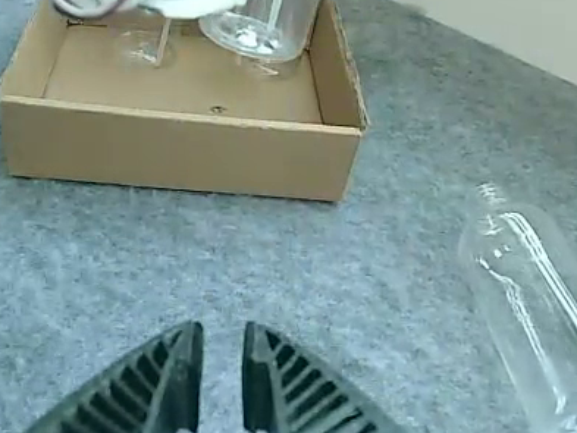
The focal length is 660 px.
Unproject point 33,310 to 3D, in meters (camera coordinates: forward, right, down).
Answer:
(0.236, -0.093, 0.034)

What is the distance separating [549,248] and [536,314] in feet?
0.149

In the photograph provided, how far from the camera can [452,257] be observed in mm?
299

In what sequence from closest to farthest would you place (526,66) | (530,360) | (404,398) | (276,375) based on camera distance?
(276,375) < (404,398) < (530,360) < (526,66)

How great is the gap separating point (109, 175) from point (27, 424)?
116 mm

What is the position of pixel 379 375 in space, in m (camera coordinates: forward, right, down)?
(0.244, 0.033, 0.058)

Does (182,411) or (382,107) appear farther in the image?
(382,107)

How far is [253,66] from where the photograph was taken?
0.383m

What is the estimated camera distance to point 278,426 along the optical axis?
0.336 ft

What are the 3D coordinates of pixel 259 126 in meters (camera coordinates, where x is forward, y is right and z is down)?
(0.274, -0.012, -0.037)

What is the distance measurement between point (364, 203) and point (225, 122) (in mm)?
83

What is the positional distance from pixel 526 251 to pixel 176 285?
162mm

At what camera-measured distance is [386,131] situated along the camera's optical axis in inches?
14.32

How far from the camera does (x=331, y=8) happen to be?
37.2cm

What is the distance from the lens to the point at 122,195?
0.289 metres

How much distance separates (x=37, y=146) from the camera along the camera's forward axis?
27.0 cm

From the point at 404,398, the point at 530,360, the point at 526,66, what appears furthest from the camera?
the point at 526,66

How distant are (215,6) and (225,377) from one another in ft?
0.408

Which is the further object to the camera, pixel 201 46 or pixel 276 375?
pixel 201 46

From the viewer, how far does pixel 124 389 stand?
108 mm

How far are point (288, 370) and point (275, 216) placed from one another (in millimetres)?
183

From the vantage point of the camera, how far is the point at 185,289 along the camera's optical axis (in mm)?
256

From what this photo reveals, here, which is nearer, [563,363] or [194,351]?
[194,351]
